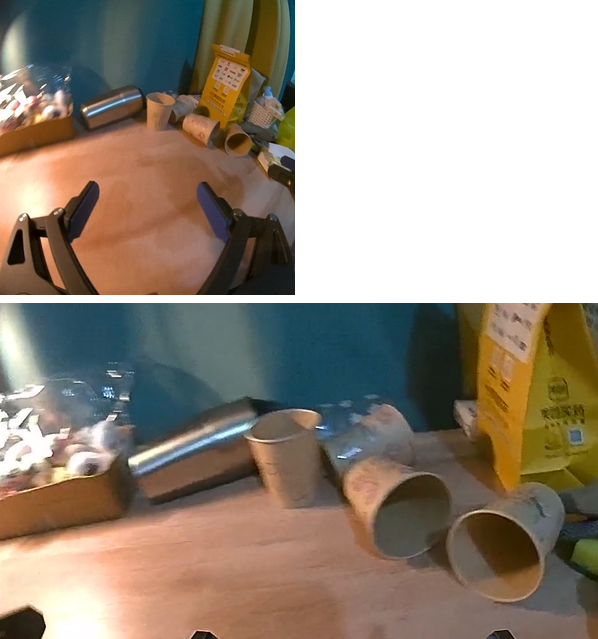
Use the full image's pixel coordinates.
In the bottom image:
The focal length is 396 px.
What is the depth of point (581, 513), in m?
0.279
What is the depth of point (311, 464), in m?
0.374
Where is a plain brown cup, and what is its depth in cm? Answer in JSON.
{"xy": [505, 540], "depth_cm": 29.2}
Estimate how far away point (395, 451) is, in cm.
37.6
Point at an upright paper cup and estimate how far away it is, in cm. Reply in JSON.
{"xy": [288, 466], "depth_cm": 36.6}
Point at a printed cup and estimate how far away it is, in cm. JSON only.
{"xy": [401, 507], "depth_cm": 32.8}
